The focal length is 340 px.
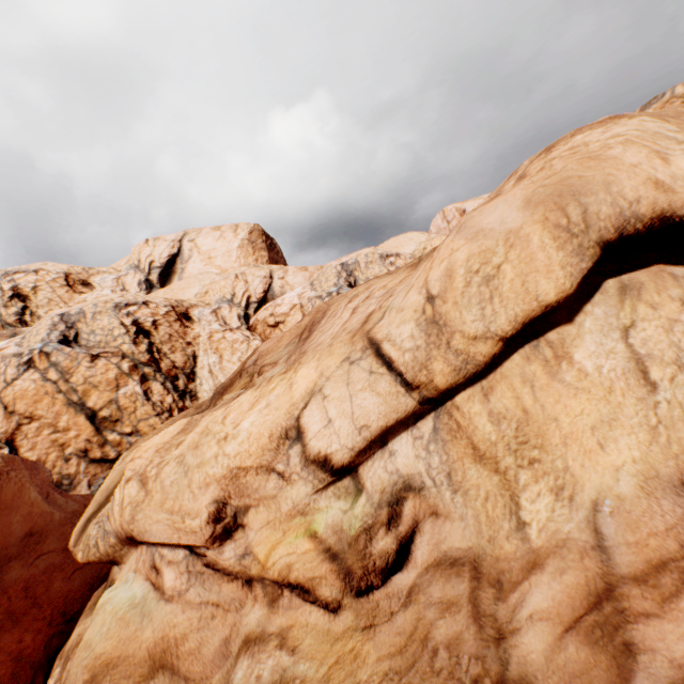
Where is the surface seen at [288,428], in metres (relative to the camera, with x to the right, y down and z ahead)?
(-1.07, 1.71, 6.80)

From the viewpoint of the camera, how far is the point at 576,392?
566cm

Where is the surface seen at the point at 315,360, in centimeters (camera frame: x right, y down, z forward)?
(-58, 42, 762)

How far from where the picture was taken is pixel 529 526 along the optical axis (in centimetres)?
537

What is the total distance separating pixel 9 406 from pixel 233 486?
3141 centimetres

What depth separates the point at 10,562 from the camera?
34.7ft

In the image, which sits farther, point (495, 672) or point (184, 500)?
point (184, 500)

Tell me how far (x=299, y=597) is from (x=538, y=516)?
4.80 m

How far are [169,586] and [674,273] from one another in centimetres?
1190

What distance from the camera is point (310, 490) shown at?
22.1ft

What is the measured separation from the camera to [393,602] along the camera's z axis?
630 cm

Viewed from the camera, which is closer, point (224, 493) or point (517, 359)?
point (517, 359)

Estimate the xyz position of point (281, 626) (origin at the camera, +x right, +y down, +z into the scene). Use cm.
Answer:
(-121, 569, 683)

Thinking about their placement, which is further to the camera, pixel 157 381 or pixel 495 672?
pixel 157 381

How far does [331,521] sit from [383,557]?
3.64ft

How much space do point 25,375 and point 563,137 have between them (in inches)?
1472

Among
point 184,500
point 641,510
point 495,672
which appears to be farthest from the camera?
point 184,500

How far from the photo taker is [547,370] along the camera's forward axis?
19.5 feet

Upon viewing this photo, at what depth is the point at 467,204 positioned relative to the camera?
47188 millimetres

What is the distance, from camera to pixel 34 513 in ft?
38.7

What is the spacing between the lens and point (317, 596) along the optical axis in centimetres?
670

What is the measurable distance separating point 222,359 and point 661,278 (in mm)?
35925

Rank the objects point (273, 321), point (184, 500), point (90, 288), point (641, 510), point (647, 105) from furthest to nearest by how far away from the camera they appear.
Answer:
point (90, 288)
point (273, 321)
point (647, 105)
point (184, 500)
point (641, 510)
